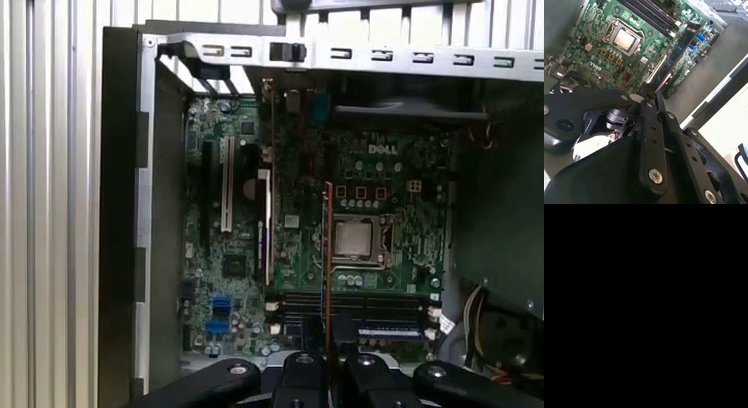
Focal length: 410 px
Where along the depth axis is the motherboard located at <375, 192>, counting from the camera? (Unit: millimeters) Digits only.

370

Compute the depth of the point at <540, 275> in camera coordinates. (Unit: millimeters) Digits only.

241

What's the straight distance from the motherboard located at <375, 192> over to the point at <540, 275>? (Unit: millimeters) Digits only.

157

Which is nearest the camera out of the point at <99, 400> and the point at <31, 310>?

point at <99, 400>

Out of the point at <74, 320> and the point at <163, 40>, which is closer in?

point at <163, 40>

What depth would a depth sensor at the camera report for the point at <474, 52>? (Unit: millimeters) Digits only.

215

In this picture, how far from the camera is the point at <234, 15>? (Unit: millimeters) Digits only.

386

